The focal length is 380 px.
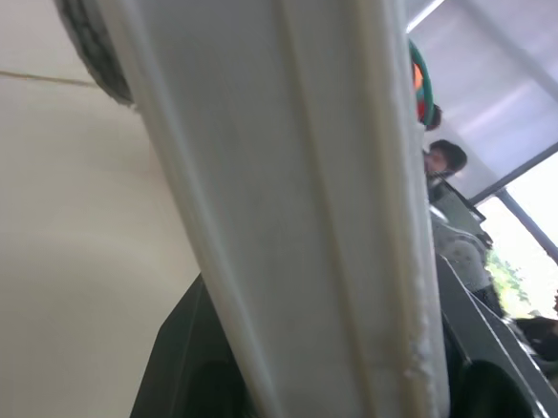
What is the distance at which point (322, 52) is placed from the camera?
0.047 meters

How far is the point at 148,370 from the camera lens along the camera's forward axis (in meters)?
0.062

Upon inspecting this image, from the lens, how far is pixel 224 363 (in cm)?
6.0

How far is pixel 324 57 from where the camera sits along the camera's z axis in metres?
0.047
